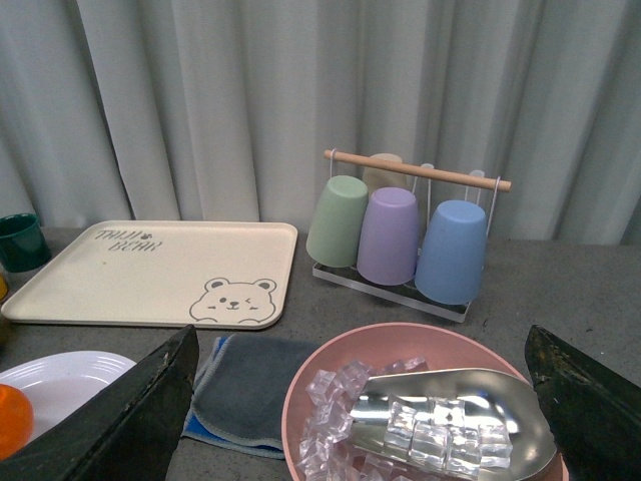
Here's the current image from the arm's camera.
How far should I advance the hand so its fingertips are level with the plate located at 58,383 (millimetres)? Answer: About 213mm.
How far ahead, along the approach direction, is the orange from the gripper fingers (millimetres)? Answer: About 152mm.
What's the gripper-frame vertical offset between the gripper's line and the plate located at 58,383 (millimetres)? Answer: 268mm down.
How far the fingers are from the metal scoop (millimetres)? Answer: About 256mm.
